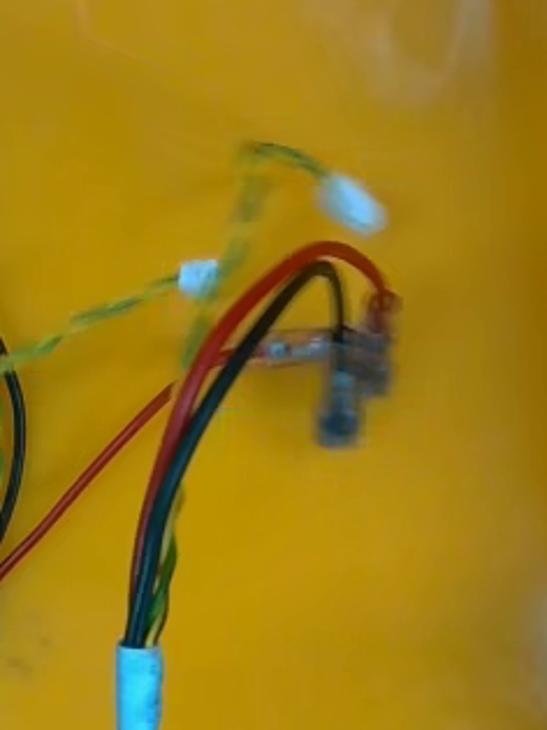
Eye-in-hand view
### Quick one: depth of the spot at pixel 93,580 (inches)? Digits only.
6.2

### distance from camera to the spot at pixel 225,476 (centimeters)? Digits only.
15.8

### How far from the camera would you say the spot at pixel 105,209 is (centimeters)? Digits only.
14.6

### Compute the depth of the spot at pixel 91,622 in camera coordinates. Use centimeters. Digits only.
15.8

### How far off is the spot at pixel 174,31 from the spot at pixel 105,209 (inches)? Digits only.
1.1

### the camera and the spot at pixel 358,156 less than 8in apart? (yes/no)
Yes.

